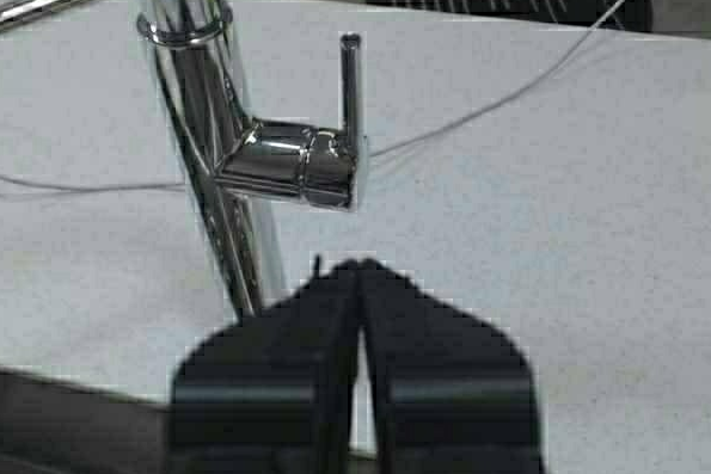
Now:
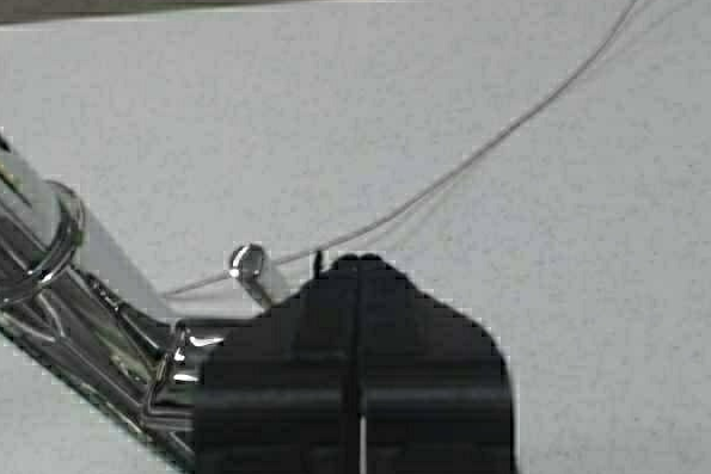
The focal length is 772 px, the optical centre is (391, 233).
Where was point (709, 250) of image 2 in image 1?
[612, 216]
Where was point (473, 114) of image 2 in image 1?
[449, 99]
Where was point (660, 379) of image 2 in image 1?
[563, 294]
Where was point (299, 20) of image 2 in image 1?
[318, 10]
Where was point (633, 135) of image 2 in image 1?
[569, 132]
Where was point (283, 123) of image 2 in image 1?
[296, 82]
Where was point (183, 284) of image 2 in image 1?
hidden
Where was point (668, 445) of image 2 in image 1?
[562, 337]
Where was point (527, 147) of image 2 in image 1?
[487, 128]
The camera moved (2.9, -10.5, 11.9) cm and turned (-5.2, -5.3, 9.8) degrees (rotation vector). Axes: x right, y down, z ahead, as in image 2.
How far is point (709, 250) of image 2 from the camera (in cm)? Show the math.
In image 1: (612, 216)
Lens distortion: small
Without the rotation = (612, 216) rotated by (5.2, 5.3, -9.8) degrees = (681, 99)
Disparity in y = 99 - 250 = -151 px
Pixels from centre = 99 - 233 = -134 px
Depth = (focal length * move down - pixels from centre * move ahead) / disparity = (772 * (-10.5) - (-134) * 11.9) / (-151) = (-8106 - (-1594.6)) / (-151) = -6511.4 / (-151) = 43.1 cm
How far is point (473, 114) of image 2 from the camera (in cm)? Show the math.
In image 1: (449, 99)
Lens distortion: small
Without the rotation = (449, 99) rotated by (5.2, 5.3, -9.8) degrees = (493, 10)
Disparity in y = 10 - 114 = -104 px
Pixels from centre = 10 - 233 = -223 px
Depth = (focal length * move down - pixels from centre * move ahead) / disparity = (772 * (-10.5) - (-223) * 11.9) / (-104) = (-8106 - (-2653.7)) / (-104) = -5452.3 / (-104) = 52.4 cm
